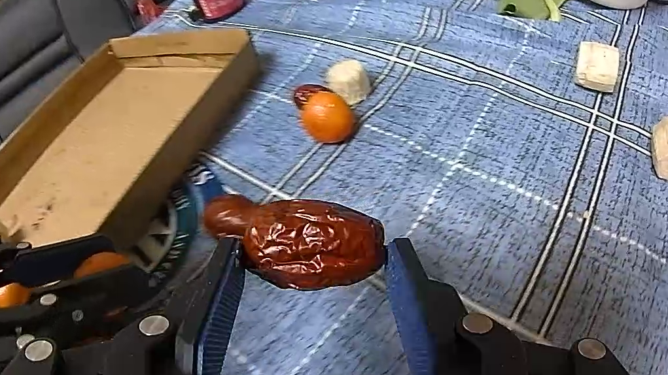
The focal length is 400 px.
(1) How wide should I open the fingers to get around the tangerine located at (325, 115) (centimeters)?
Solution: 3.4
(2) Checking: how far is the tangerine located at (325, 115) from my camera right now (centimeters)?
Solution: 24.4
